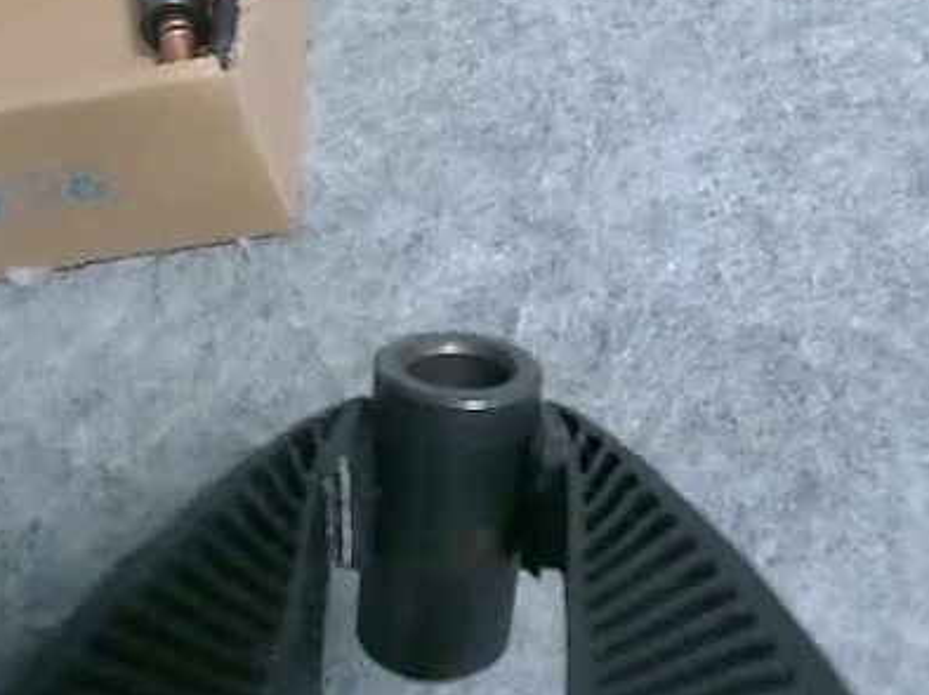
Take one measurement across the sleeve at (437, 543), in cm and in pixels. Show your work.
Actual span ≈ 4.2 cm
Edges: (418, 679), (468, 334)
Span in pixels = √((468 − 418)² + (679 − 334)²) = 349 px
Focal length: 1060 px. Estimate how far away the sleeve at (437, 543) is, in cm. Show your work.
Distance = focal length × actual span / span in pixels = 1060 × 4.2 / 349 = 12.8 cm
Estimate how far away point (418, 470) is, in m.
0.121
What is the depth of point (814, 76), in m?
0.249
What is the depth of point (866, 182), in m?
0.229
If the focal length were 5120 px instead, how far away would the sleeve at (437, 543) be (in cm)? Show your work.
Distance = focal length × actual span / span in pixels = 5120 × 4.2 / 349 = 61.6 cm
